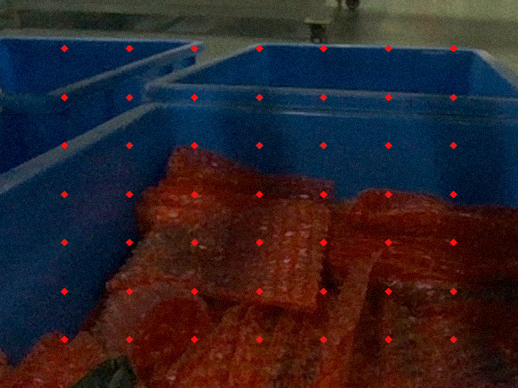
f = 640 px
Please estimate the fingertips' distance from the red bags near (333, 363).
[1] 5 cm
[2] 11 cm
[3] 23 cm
[3] 23 cm
